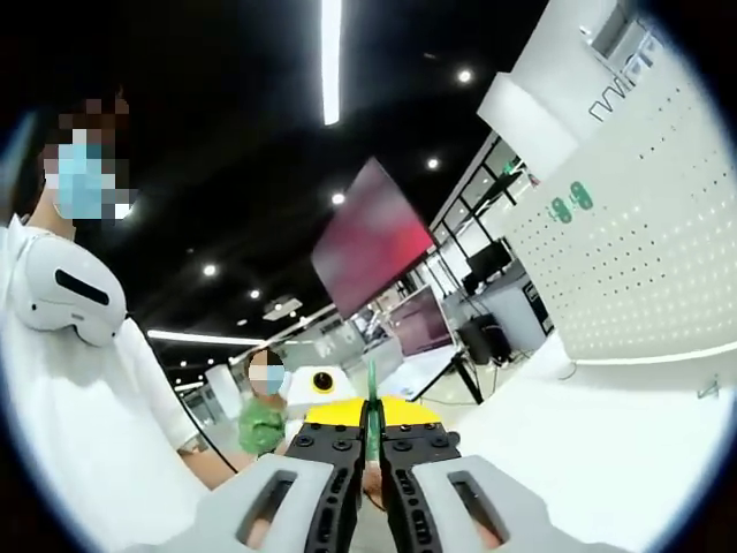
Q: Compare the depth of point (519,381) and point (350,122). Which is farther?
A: Point (350,122).
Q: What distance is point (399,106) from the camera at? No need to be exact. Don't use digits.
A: Two hundred sixteen centimetres.
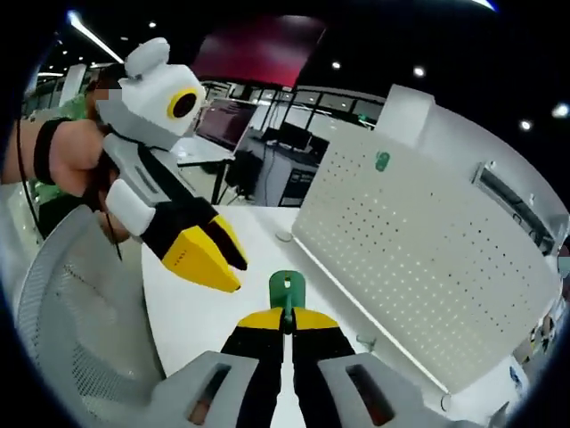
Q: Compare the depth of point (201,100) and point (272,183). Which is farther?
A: Point (272,183).
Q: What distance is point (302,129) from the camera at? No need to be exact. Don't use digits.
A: Two hundred seventy-five centimetres.
